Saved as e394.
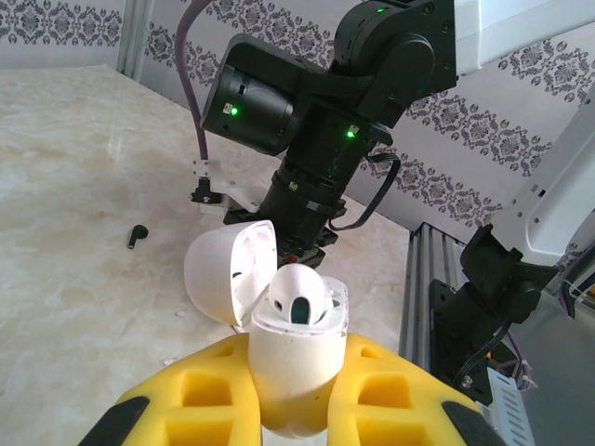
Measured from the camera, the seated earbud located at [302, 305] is 7.2 cm away.
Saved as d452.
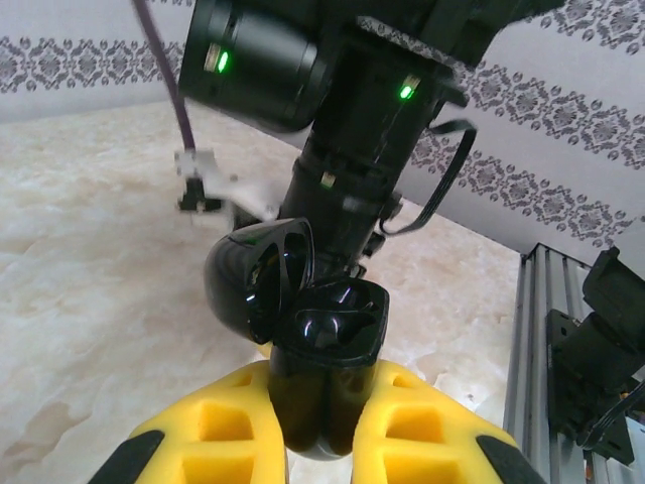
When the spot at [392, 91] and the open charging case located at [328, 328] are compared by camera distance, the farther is the spot at [392, 91].
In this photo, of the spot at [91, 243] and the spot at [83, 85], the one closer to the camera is the spot at [91, 243].
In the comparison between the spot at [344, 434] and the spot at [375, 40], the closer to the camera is the spot at [344, 434].
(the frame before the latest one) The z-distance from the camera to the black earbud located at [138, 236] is 38.6 cm.
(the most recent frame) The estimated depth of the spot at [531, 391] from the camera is 39.6 cm.
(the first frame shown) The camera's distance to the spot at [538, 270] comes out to 38.2 cm.
